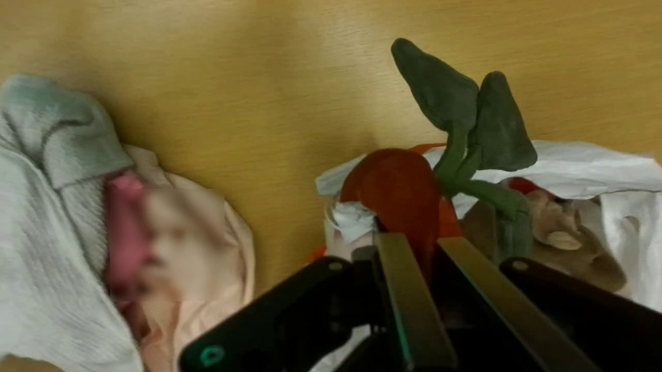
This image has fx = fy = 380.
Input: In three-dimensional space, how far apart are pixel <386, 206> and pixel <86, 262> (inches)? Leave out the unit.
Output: 11.5
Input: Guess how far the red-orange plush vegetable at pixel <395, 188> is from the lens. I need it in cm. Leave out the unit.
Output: 14.8
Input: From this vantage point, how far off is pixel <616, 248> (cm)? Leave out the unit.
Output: 37.8
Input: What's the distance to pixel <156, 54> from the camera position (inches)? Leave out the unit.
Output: 15.4
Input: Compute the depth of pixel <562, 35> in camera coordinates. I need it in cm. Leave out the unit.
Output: 42.3
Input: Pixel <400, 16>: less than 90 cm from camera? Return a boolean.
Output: True
